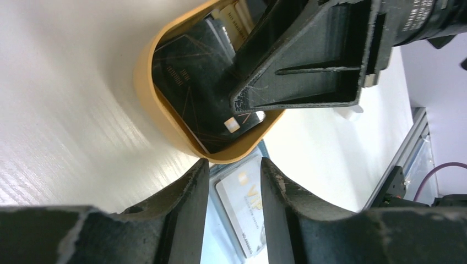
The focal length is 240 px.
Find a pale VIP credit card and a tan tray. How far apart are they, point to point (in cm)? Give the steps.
Pale VIP credit card: pixel (239, 187), depth: about 21.4 cm
Tan tray: pixel (164, 115), depth: about 13.6 cm
Gap in the image plane: about 7.3 cm
Depth gap = 21.4 - 13.6 = 7.8 cm
Total distance = sqrt(gap in the image plane^2 + depth gap^2) = sqrt(7.3^2 + 7.8^2) = 10.7 cm
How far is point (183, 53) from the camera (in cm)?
16.2
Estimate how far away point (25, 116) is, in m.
0.133
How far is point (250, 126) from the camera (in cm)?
18.5
